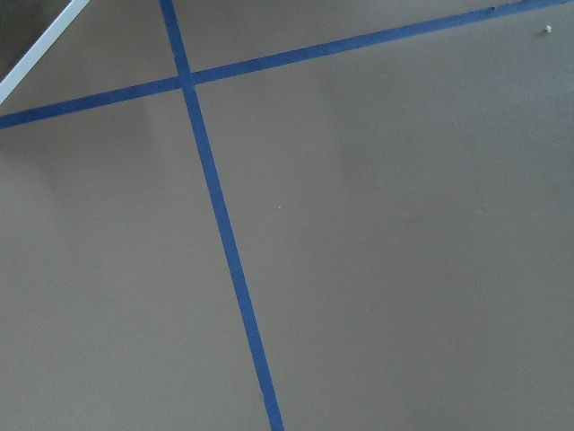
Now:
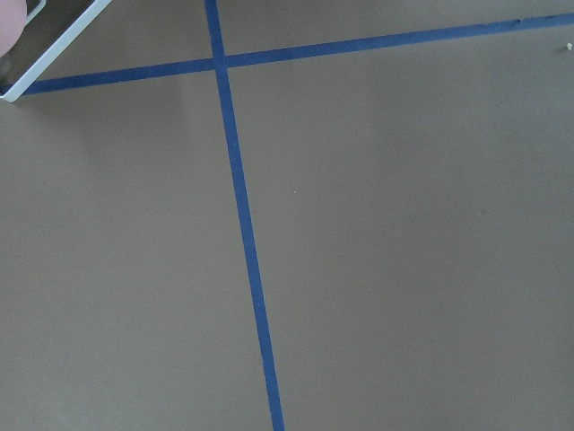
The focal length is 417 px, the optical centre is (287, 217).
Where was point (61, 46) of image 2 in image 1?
[14, 78]
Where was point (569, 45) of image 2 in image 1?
[549, 27]
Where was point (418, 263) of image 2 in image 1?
[421, 271]
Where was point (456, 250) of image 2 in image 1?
[460, 252]
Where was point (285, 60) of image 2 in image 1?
[255, 71]
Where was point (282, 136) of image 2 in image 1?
[259, 150]
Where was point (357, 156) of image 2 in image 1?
[342, 164]
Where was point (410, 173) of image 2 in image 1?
[400, 176]
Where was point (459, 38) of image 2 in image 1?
[434, 31]
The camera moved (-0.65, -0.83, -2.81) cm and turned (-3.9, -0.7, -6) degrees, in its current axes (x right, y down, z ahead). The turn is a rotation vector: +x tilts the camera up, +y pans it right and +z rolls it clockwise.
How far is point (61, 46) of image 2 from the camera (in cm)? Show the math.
In image 1: (14, 78)
Lens distortion: small
Corrected for the turn = (14, 78) rotated by (3.9, 0.7, 6) degrees = (32, 19)
Disparity in x = 32 − 61 = -29 px
Pixels from centre = 32 − 287 = -255 px
Depth = (focal length × move right − pixels from centre × move ahead) / disparity = (417 × (-0.65) − (-255) × (-2.81)) / (-29) = (-271.05 − 716.55) / (-29) = -987.6 / (-29) = 34.1 cm
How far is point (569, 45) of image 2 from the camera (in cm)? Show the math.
In image 1: (549, 27)
Lens distortion: small
Corrected for the turn = (549, 27) rotated by (3.9, 0.7, 6) degrees = (586, 20)
Disparity in y = 20 − 45 = -25 px
Pixels from centre = 20 − 217 = -197 px
Depth = (focal length × move down − pixels from centre × move ahead) / disparity = (417 × (-0.83) − (-197) × (-2.81)) / (-25) = (-346.11 − 553.57) / (-25) = -899.68 / (-25) = 36.0 cm
